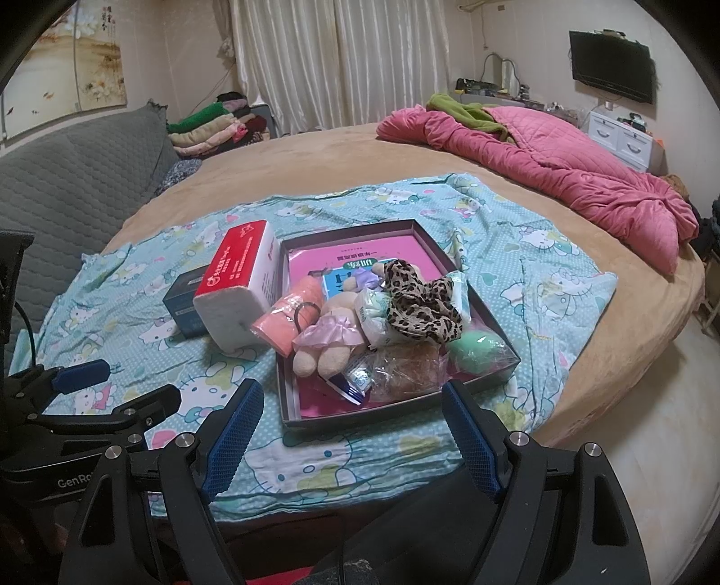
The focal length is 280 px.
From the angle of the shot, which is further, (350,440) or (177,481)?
(350,440)

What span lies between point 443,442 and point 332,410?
0.106 meters

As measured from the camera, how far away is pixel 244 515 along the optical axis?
191 millimetres

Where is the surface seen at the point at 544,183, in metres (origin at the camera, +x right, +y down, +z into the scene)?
(0.506, -0.332, 0.559)

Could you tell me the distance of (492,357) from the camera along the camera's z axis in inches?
8.71

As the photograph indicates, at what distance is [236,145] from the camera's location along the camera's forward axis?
1.587 meters

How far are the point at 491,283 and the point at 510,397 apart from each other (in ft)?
0.568

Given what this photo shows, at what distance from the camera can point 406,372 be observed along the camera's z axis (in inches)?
8.68

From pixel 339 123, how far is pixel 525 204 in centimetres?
257.5

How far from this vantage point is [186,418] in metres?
0.246

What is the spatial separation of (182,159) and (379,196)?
171.5cm

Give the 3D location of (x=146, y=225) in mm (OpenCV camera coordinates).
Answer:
(-702, -278, 712)

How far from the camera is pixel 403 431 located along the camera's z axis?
0.747 feet

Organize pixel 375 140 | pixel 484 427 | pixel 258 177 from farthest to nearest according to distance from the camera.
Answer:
pixel 375 140 → pixel 258 177 → pixel 484 427

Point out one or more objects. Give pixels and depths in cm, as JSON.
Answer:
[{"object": "round tan bed", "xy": [360, 149], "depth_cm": 99.3}, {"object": "mint green sponge ball", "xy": [473, 351], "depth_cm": 22.8}, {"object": "pink satin dress", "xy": [329, 339], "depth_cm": 22.8}, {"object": "folded salmon-pink towel", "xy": [288, 317], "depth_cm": 26.5}, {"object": "light blue cartoon-cat bedsheet", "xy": [540, 288], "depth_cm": 32.7}, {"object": "leopard-print fabric scrunchie", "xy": [419, 302], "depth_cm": 23.4}]

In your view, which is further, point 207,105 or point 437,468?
point 207,105

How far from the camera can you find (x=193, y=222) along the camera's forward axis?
63.7 cm

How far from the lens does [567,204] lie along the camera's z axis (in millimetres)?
529
